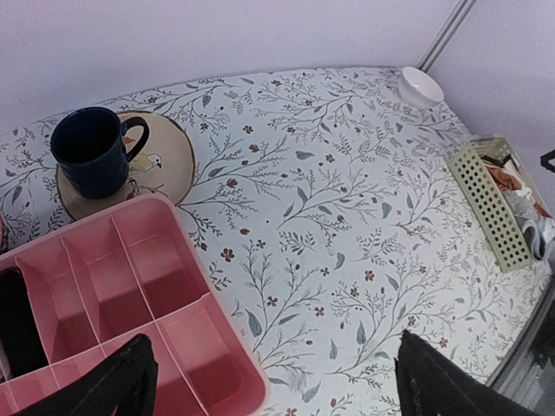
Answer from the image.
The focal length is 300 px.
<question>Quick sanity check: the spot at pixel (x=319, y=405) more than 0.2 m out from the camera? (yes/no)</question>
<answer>Yes.</answer>
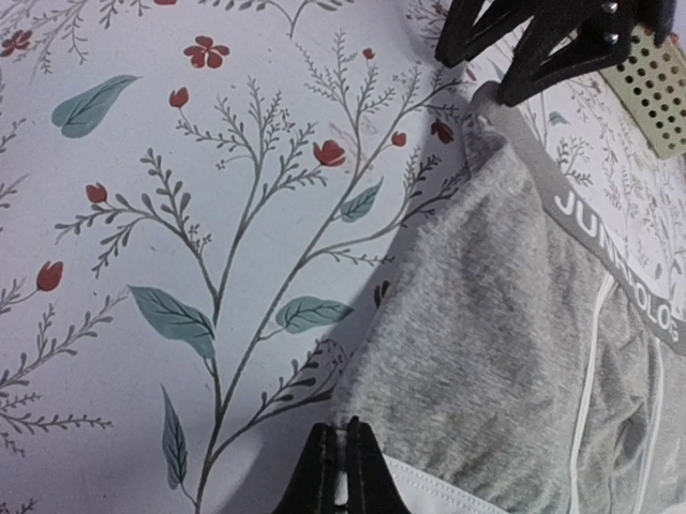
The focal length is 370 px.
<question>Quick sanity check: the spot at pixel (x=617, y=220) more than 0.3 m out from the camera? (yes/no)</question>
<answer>No.</answer>
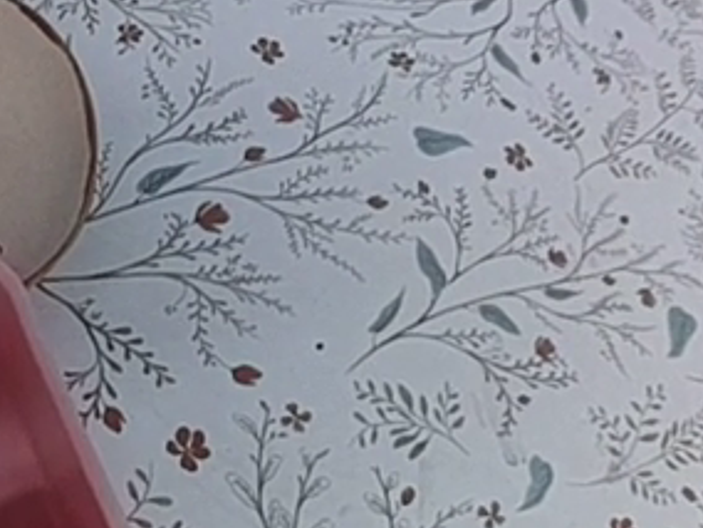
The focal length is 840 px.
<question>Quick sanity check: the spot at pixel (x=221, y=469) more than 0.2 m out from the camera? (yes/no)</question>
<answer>Yes.</answer>
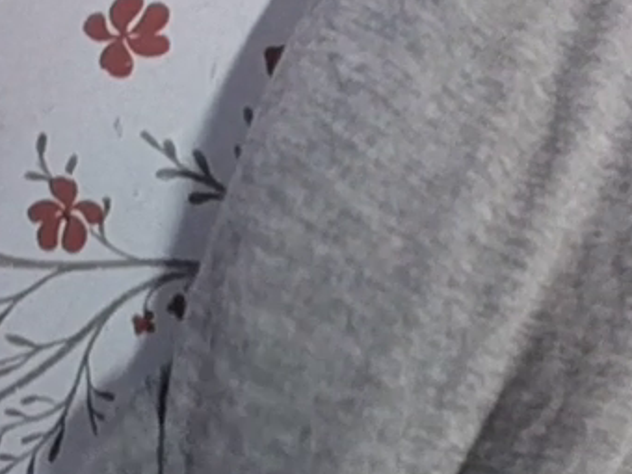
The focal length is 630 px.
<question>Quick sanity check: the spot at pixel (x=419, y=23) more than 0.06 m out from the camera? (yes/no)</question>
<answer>Yes.</answer>
